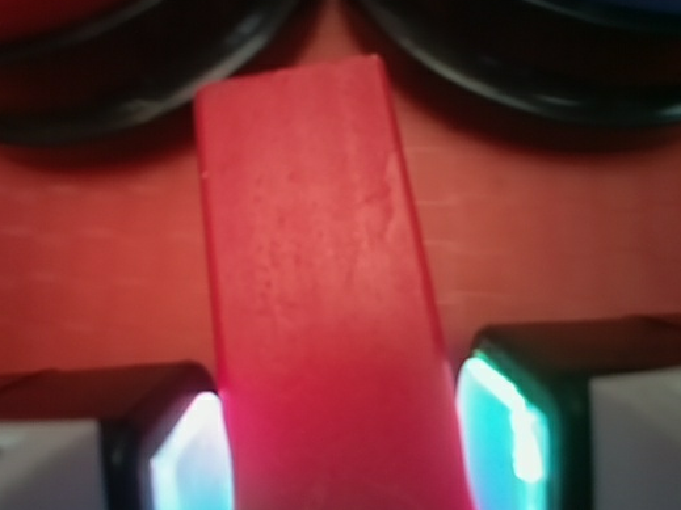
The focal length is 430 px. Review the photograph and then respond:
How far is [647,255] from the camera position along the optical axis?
0.081 metres

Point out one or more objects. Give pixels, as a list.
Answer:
- block [319,298]

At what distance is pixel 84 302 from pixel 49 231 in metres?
0.017

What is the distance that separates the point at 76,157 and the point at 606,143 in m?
0.107

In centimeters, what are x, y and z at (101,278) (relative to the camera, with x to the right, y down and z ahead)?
(-4.6, 0.5, 8.2)

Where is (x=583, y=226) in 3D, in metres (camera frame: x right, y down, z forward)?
(0.047, -0.005, 0.081)

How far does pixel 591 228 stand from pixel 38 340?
10.9 cm

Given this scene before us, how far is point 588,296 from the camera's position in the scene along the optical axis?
0.079 meters

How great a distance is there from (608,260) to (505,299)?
0.022 meters

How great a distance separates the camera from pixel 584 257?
81 millimetres

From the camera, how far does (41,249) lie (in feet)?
0.274

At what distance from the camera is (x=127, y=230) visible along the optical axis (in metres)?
0.083

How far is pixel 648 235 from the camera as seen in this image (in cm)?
8.1

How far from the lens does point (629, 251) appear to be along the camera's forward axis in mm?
81

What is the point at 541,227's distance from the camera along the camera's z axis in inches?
3.20
